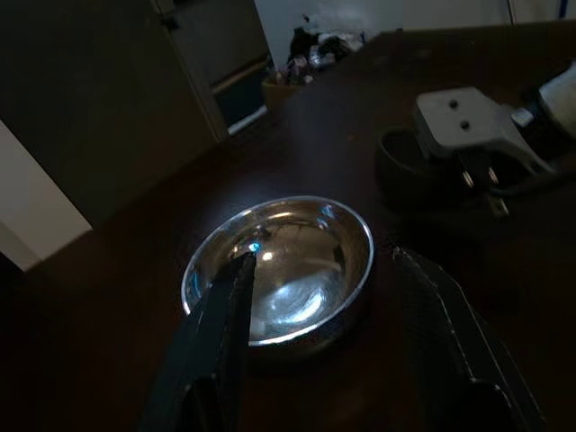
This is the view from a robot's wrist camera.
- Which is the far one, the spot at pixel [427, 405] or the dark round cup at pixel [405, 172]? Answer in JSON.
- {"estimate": "dark round cup at pixel [405, 172]"}
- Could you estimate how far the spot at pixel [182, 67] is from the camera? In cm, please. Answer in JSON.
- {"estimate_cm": 98.8}
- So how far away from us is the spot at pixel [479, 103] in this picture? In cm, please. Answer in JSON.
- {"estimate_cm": 25.6}
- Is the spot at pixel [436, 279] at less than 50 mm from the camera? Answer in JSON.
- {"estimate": false}
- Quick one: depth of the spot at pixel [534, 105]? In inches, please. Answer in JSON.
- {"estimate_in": 9.9}
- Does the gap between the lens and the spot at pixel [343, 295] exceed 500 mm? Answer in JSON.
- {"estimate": false}
